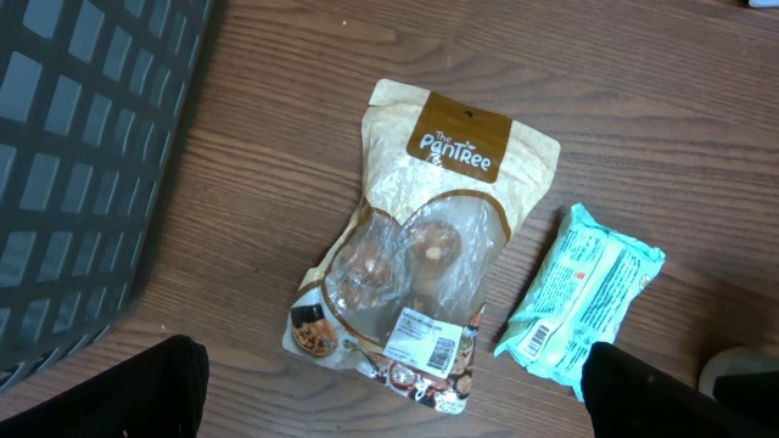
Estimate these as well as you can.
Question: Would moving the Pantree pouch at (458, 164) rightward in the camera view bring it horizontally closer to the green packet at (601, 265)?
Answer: Yes.

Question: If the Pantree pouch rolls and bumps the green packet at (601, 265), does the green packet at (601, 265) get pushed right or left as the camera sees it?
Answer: Right.

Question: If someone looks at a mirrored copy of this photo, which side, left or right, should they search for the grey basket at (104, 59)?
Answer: Right.

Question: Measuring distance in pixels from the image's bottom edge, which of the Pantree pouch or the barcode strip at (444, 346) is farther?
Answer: The Pantree pouch.

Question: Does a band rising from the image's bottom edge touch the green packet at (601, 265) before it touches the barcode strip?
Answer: No.

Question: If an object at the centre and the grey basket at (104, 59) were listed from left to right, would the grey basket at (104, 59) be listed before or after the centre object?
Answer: Before.

